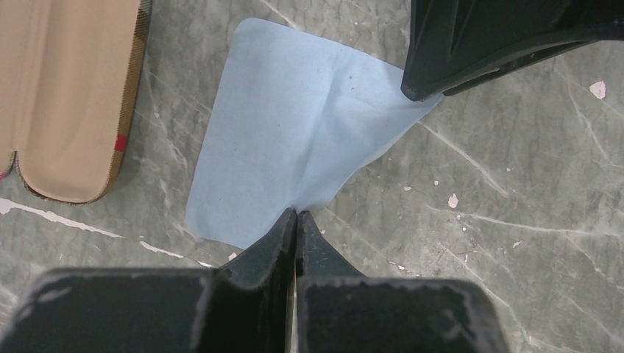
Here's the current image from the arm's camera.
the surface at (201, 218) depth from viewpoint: 0.204 meters
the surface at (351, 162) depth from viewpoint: 0.197 meters
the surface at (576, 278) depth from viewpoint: 0.191 meters
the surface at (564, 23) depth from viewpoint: 0.096 meters
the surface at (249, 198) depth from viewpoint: 0.202 meters
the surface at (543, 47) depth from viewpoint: 0.103 meters
